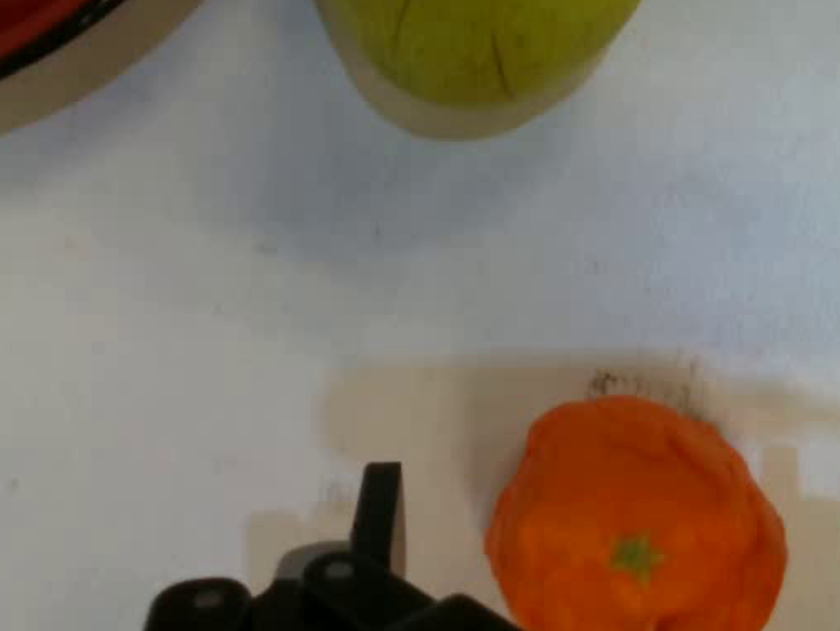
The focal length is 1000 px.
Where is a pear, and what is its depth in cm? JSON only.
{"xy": [479, 7], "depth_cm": 18.3}
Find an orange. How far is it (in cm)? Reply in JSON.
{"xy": [636, 525], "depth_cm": 20.4}
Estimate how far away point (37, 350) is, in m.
0.267
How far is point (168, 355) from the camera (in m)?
0.261
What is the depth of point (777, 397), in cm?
23.8
